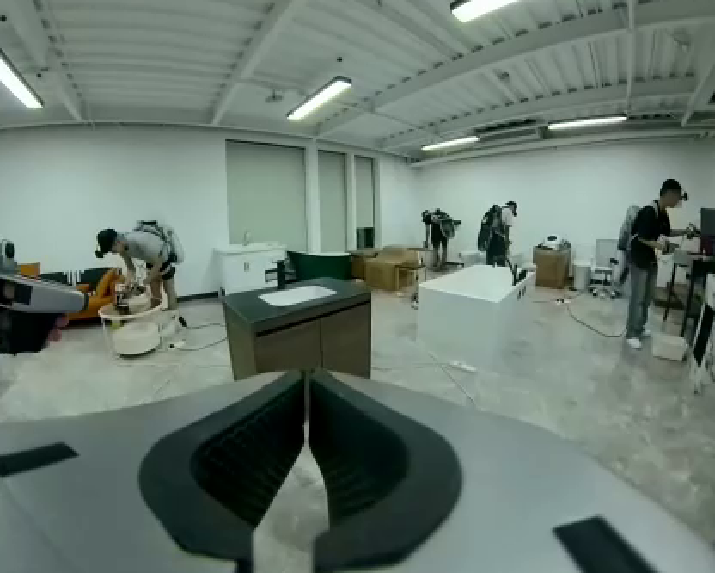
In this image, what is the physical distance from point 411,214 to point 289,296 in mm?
5739

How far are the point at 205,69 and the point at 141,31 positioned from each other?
886 millimetres

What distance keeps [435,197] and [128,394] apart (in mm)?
6671

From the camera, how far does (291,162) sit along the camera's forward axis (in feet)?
14.30

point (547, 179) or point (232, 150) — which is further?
point (547, 179)

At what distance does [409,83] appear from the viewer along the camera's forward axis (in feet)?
8.79

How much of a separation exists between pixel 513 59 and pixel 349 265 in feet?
12.72

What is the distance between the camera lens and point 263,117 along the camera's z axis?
3.56 m

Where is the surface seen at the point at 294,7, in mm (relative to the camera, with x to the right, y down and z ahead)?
(-343, -1880, 1138)

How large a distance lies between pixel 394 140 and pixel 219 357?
5.21m

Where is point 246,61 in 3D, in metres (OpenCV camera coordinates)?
(-0.985, -2.132, 1.763)

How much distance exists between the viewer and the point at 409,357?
89.88 inches

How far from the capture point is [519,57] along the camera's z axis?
5.784 ft

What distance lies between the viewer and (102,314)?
1654mm

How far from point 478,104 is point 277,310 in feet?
14.18

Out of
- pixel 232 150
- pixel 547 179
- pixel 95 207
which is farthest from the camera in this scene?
pixel 547 179

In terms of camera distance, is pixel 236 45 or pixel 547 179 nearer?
pixel 236 45

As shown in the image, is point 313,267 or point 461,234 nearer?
point 313,267

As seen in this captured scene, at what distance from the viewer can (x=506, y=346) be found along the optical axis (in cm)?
230.8

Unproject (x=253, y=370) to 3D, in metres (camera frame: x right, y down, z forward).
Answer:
(-0.490, 0.422, 1.186)

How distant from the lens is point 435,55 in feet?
7.05

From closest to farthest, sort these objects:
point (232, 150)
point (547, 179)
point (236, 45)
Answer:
point (236, 45) → point (232, 150) → point (547, 179)

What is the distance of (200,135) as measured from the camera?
3155 mm
